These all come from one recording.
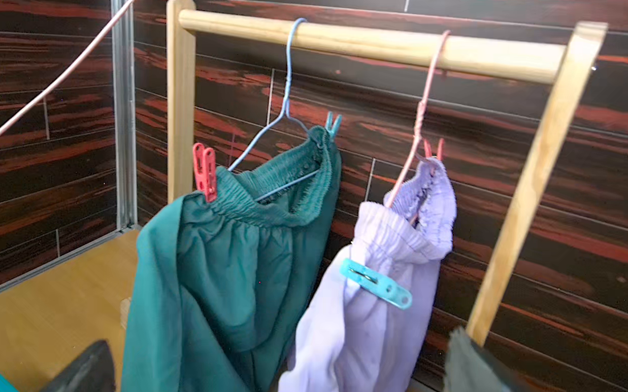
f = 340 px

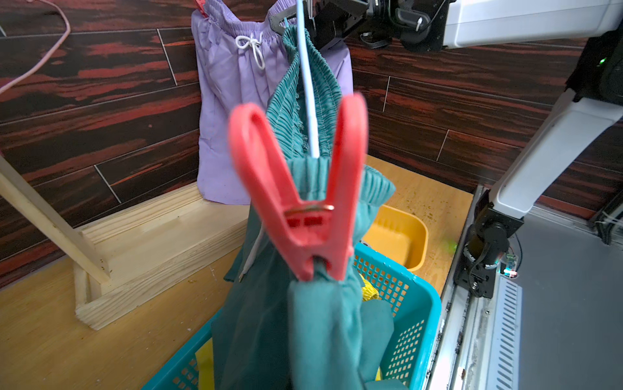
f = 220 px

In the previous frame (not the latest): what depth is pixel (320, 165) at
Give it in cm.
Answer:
Approx. 55.9 cm.
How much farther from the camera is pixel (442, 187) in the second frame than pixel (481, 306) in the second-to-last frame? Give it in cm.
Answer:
36.5 cm.
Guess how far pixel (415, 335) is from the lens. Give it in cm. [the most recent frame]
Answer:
Approx. 30.0 cm.
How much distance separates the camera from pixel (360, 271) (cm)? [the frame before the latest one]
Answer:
Approx. 26.3 cm.
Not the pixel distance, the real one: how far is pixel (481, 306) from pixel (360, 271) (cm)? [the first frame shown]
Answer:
Approx. 14.6 cm.
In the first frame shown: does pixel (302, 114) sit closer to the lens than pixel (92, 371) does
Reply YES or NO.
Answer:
NO.
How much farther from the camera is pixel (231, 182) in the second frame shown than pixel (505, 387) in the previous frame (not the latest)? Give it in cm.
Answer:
52.3 cm.
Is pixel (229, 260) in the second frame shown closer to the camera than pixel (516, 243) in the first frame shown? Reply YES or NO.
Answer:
NO.
